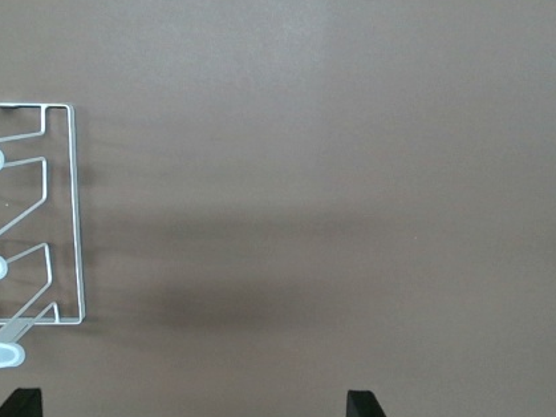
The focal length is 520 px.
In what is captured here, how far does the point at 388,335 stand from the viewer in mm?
557

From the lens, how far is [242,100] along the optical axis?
497 millimetres

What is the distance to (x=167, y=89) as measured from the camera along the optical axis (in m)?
0.489

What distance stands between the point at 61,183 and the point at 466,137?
40.4 cm

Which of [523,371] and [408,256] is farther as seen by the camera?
[523,371]

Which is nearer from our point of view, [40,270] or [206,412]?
[40,270]

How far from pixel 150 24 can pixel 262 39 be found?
0.350 ft

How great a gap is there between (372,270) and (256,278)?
4.69 inches

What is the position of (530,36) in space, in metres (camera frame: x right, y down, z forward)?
(0.239, -0.164, 0.509)

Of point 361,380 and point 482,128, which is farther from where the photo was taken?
point 361,380

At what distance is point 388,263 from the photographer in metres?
0.542

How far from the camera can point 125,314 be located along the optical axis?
52.9 cm

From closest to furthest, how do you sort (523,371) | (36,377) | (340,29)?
(340,29) < (36,377) < (523,371)

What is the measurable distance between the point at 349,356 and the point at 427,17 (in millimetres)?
350

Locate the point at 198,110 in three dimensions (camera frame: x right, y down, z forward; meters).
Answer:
(-0.078, -0.095, 0.496)

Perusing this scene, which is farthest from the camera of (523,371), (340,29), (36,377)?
(523,371)

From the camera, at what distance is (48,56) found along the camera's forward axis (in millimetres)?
473

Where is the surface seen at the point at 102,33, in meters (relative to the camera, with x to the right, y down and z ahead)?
(-0.167, -0.166, 0.474)

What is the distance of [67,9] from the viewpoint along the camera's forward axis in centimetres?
46.6

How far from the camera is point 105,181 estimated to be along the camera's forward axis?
1.642ft

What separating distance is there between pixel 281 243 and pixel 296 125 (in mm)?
120

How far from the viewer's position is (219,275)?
1.736 feet

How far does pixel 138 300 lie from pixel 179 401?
0.403ft
